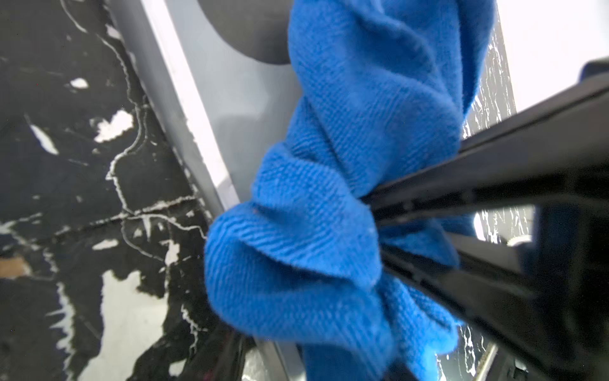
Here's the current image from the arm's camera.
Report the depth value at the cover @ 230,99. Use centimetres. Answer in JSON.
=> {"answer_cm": 9.7}
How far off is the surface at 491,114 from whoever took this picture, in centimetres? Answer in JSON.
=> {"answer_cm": 32.6}
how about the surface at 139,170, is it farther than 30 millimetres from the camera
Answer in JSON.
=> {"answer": true}
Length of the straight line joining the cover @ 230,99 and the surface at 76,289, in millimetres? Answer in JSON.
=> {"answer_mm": 86}
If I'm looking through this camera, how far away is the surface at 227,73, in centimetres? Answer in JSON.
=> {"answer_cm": 9.5}
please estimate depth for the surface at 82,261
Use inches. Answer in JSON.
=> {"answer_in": 2.9}
